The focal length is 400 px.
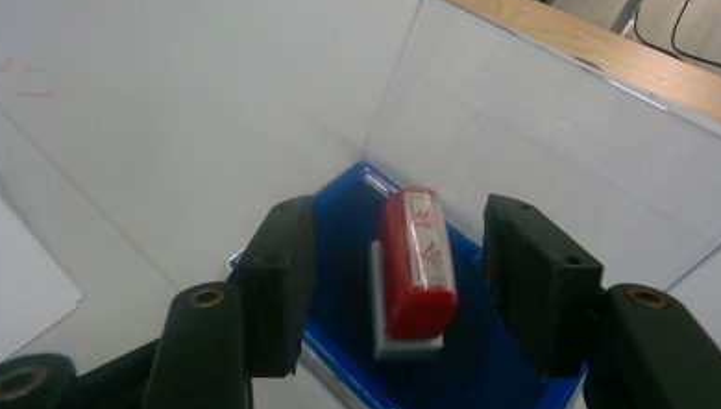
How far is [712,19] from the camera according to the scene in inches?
55.90

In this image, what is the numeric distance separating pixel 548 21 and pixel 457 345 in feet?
1.066

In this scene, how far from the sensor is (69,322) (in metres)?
0.167

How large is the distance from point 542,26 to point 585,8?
1.501m

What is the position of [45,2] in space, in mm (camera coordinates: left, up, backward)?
(236, 151, -301)

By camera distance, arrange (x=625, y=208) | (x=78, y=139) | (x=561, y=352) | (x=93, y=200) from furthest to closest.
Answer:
(x=78, y=139), (x=93, y=200), (x=625, y=208), (x=561, y=352)

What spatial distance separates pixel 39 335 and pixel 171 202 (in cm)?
7.6

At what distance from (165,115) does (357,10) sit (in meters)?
0.172

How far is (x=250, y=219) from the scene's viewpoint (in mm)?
201

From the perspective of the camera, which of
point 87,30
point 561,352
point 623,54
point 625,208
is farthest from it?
point 623,54

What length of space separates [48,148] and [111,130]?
3.3 cm

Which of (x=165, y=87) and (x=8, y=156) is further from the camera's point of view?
(x=165, y=87)

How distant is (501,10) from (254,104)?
0.254 m

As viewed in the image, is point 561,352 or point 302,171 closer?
point 561,352

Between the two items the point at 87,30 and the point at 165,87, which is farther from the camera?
the point at 87,30

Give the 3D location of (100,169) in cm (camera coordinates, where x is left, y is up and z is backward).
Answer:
(13.9, 1.9, -21.4)

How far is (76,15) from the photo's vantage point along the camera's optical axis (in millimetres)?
294

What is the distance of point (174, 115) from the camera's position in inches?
9.44

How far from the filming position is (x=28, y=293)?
0.172 m

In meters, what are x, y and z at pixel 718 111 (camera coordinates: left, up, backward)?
(-0.267, 0.069, -0.296)

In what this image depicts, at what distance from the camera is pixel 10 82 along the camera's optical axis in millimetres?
250

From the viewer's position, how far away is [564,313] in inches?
2.89

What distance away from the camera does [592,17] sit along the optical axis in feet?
4.910
